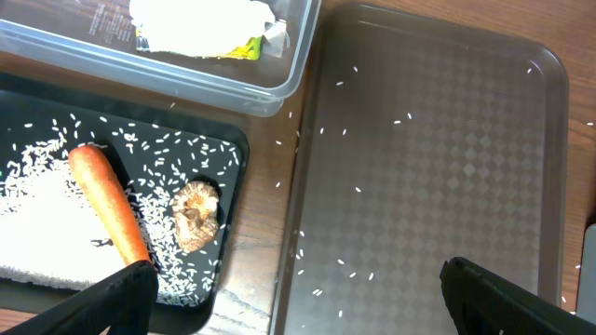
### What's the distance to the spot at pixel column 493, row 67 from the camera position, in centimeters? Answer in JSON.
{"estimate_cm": 35.2}

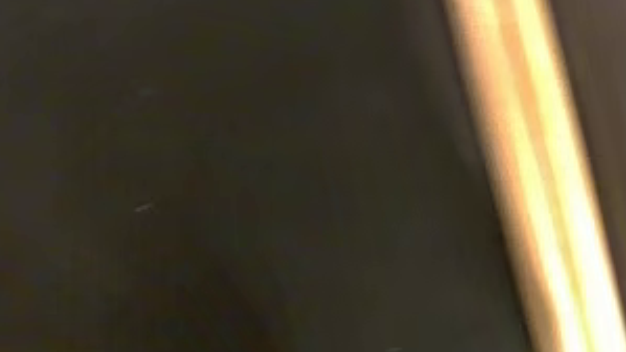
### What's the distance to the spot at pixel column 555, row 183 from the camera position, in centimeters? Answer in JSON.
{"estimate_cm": 10.1}

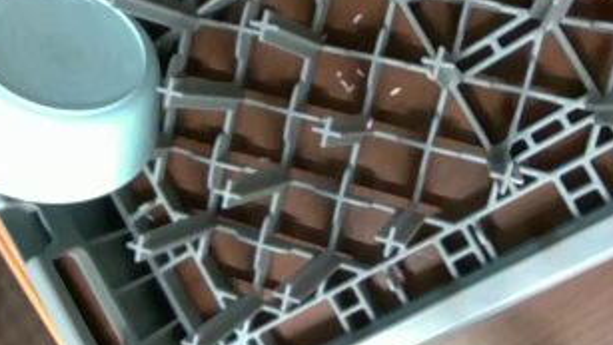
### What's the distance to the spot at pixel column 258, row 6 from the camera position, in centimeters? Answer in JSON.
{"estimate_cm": 36.2}

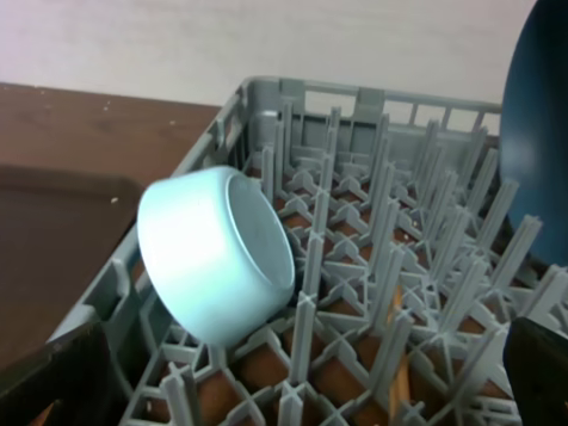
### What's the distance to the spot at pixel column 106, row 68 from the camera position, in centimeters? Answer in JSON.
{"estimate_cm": 62.1}

